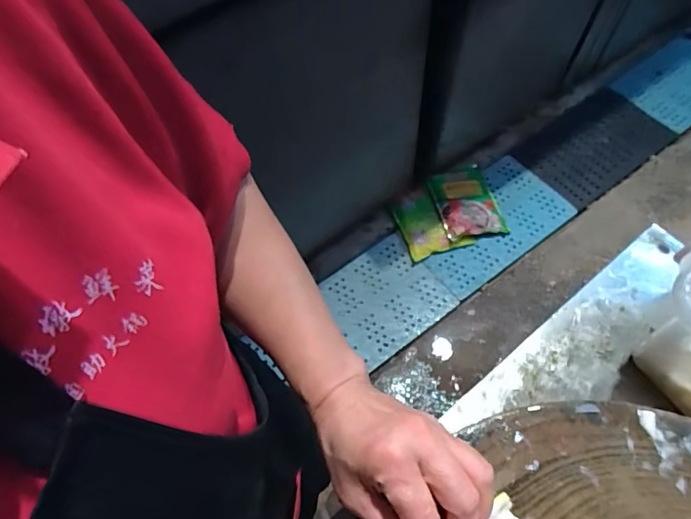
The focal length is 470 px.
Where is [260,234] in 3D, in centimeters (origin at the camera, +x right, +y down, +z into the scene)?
(-6.4, -1.9, 35.5)

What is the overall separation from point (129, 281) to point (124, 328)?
19 mm

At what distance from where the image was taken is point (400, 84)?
126.7 centimetres

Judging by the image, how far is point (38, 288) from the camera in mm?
166

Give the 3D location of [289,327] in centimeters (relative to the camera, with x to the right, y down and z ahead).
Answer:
(-4.0, 4.8, 33.7)

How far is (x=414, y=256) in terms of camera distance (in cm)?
138.3

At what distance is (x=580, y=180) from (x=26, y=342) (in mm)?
1633

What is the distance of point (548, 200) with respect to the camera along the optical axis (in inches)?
58.12

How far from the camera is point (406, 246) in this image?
140.5 cm

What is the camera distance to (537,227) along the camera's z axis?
143.4cm

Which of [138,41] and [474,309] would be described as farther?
[474,309]

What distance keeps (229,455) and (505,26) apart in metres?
1.064

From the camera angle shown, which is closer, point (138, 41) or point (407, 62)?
point (138, 41)

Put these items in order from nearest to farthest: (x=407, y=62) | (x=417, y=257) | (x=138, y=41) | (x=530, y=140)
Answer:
(x=138, y=41), (x=407, y=62), (x=417, y=257), (x=530, y=140)

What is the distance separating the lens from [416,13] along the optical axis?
1047mm

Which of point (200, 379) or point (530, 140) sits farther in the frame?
point (530, 140)

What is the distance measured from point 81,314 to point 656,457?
36.4 cm

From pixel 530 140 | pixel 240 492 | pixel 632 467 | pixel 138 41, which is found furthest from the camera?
pixel 530 140

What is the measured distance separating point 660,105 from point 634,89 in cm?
10.1

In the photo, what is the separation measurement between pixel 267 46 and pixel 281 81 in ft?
0.174

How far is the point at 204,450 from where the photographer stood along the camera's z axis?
0.213 m

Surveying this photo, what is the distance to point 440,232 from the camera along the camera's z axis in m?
1.404

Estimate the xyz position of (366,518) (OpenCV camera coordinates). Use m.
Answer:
(0.013, 0.162, 0.295)
